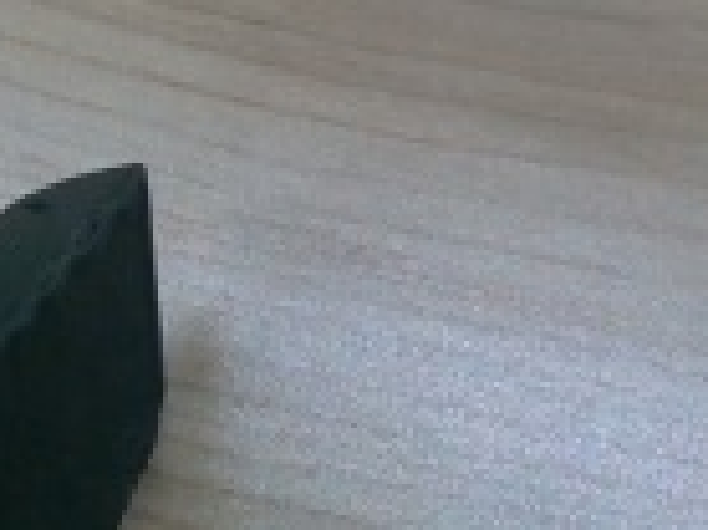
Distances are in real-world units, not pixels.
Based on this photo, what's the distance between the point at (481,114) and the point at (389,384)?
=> 3.2 centimeters
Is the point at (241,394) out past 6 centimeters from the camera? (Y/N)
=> Y
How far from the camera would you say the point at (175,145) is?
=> 12.0 centimeters
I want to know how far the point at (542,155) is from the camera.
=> 11.6 centimeters
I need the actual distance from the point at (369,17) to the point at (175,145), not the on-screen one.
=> 2.6 centimeters
